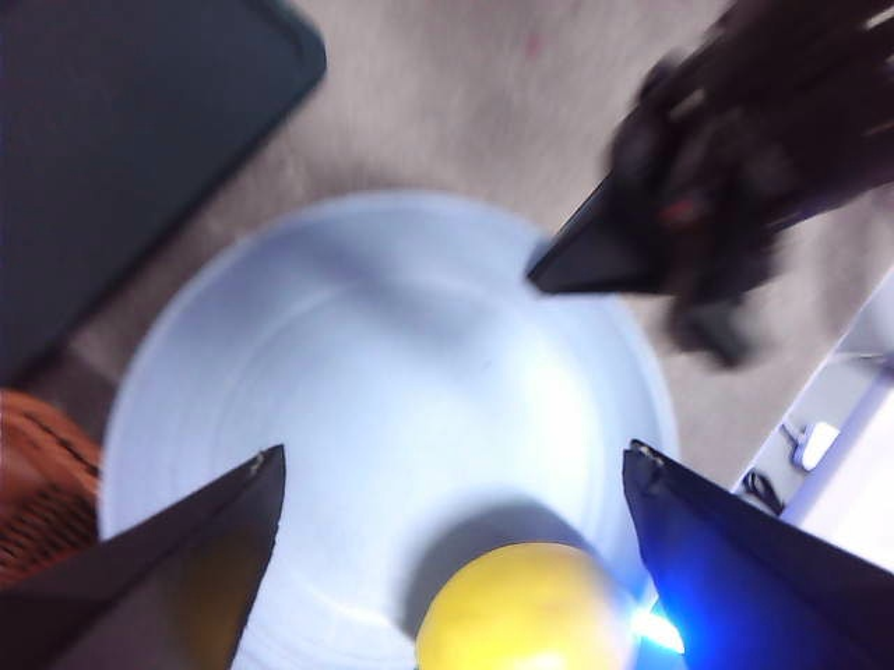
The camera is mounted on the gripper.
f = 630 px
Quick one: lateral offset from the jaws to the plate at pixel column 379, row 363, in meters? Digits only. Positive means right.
-0.041
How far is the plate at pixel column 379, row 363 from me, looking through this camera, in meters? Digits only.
0.334
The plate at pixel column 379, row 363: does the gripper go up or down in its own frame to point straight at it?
down
